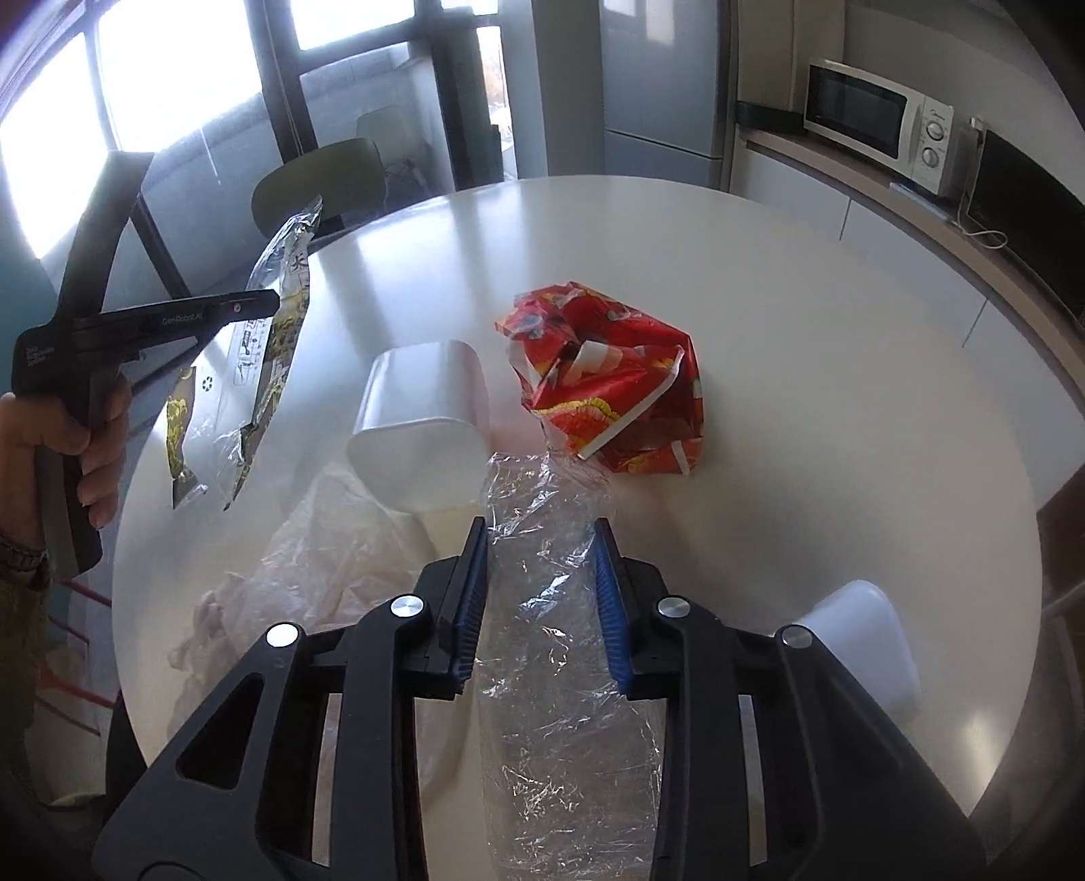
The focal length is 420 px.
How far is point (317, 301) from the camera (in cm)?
34.4
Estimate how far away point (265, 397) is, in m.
0.187
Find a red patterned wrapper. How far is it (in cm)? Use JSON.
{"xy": [601, 368], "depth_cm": 14.5}
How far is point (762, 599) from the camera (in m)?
0.152
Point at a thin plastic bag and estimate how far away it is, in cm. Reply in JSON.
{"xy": [570, 757], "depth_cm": 8.4}
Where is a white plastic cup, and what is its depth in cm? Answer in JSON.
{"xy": [416, 448], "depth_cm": 16.1}
